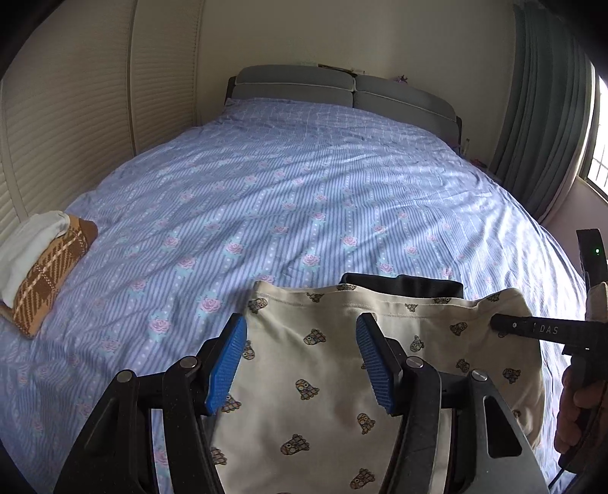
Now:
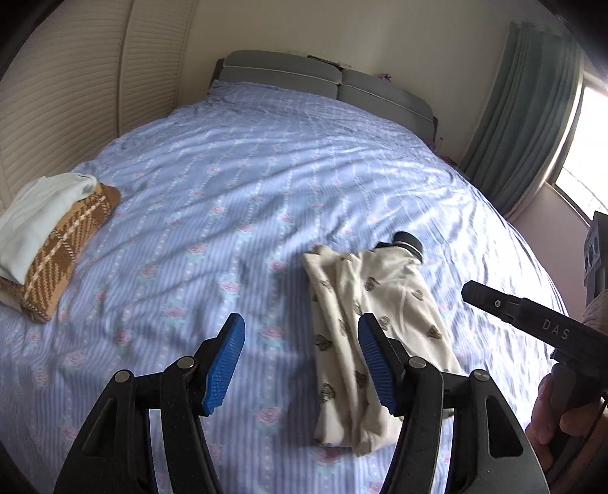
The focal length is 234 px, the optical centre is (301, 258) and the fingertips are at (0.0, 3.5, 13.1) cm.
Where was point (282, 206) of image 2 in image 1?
[236, 234]
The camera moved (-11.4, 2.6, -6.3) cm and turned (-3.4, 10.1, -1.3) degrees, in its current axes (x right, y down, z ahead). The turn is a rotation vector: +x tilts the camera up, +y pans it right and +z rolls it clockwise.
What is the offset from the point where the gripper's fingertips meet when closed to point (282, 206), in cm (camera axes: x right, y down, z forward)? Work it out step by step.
Same point in image 1: (236, 234)
Lens distortion: small
Without the rotation = (236, 234) rotated by (3.4, -10.1, 1.3) degrees = (189, 216)
Shift in x = 189 - 282 = -93 px
Pixels from centre = 189 - 301 = -112 px
Depth = (focal length * move right - pixels from centre * move ahead) / shift = (234 * (-11.4) - (-112) * (-6.3)) / (-93) = (-2667.6 - 705.6) / (-93) = -3373.2 / (-93) = 36.3 cm
Right of the camera = (x - centre x) * depth / focal length = (282 - 301) * 36.3 / 234 = -2.9 cm
Down from the camera = (y - centre y) * depth / focal length = (206 - 258) * 36.3 / 234 = -8.1 cm
From the fingertips = (right, down, depth) - fingertips = (-2.9, -8.1, 36.3) - (0.0, 3.5, 13.1) = (-2.9, -11.6, 23.2) cm
Would the fingertips close on that exact spot? no
